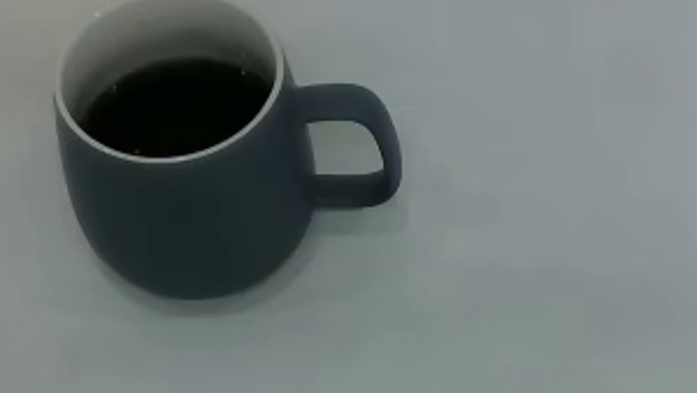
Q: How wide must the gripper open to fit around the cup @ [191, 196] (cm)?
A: ~9.0 centimeters.
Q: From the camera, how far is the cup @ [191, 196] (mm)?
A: ~459 millimeters.
